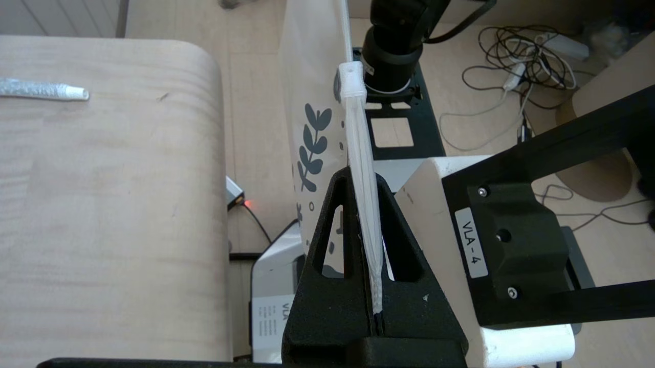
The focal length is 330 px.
The point at 91,286: less than 11 centimeters from camera?
[a] Yes [b] No

b

What is the depth value of the point at 113,195?
[a] 24.7 centimeters [b] 11.4 centimeters

a

Identify whichever of the point at 525,180 and the point at 282,168 lies farther from the camera.
[a] the point at 525,180 [b] the point at 282,168

b

Camera-to-point at 42,193 range?
[a] 51.5 centimeters [b] 23.9 centimeters [c] 5.1 centimeters [d] 11.1 centimeters

b

What distance separates the point at 227,53 from the camera?
[a] 61.2 centimeters [b] 263.3 centimeters [c] 29.5 centimeters [d] 127.0 centimeters

d

What's the 3D distance the point at 227,53 to the point at 91,286?
[a] 122.3 centimeters [b] 72.4 centimeters [c] 206.7 centimeters [d] 349.3 centimeters

a

From the viewpoint of this shot, is the point at 231,116 under 80 centimeters away?
[a] Yes [b] No

b

The point at 42,193 and the point at 231,116: distance?
[a] 95.3 centimeters [b] 60.4 centimeters

a

